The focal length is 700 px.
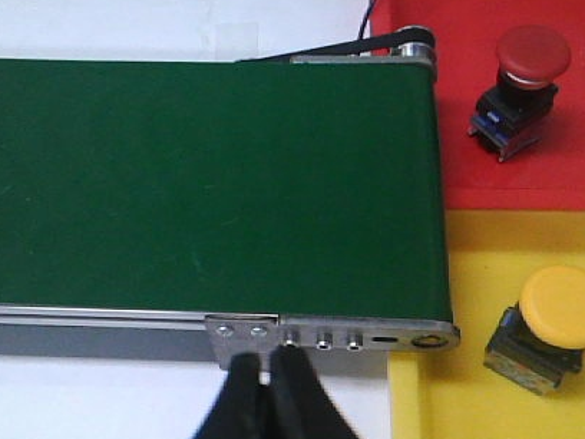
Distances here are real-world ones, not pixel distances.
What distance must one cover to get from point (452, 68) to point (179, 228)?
234 mm

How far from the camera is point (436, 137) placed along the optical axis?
36.8cm

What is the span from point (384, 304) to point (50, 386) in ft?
0.610

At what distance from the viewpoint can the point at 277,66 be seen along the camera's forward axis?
387mm

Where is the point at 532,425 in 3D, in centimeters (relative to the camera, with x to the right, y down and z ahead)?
(11.8, 10.2, 35.8)

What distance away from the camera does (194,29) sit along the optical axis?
50.0 cm

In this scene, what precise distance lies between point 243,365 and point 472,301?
1.000 ft

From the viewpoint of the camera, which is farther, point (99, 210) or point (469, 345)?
point (469, 345)

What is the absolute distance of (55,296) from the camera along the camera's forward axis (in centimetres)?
32.2

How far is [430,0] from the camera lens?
50.5cm

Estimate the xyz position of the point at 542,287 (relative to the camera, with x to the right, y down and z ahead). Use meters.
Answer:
(0.108, 0.029, 0.312)

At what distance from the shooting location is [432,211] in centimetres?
34.3

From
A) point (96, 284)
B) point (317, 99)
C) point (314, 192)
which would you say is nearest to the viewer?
point (96, 284)

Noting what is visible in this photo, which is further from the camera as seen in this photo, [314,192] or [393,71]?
[393,71]

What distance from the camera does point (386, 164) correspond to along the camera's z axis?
0.355 meters

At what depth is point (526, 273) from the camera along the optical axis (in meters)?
0.400

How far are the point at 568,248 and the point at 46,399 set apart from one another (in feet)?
0.969

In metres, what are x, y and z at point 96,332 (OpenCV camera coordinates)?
(-0.106, 0.061, 0.380)

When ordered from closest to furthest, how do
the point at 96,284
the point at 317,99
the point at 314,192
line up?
the point at 96,284 < the point at 314,192 < the point at 317,99

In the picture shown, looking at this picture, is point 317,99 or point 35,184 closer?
point 35,184

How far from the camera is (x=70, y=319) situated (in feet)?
1.057

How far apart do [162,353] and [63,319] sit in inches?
2.93

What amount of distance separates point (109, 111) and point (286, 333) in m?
0.154
